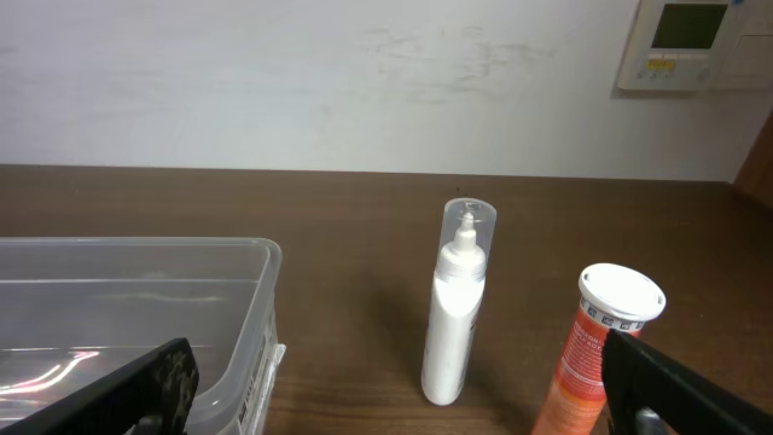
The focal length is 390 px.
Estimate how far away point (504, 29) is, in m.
0.524
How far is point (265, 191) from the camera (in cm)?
55.9
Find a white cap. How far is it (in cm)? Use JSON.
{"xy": [622, 291], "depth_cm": 16.9}
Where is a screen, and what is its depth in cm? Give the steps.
Position in the image: (693, 44)
Opposite edges: (657, 26), (719, 26)
Span in pixels = 719 - 657 = 62 px
Actual span ≈ 7.8 cm
Distance from the camera = focal length × actual span / span in pixels = 390 × 7.8 / 62 = 49.1 cm
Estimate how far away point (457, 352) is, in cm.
24.3
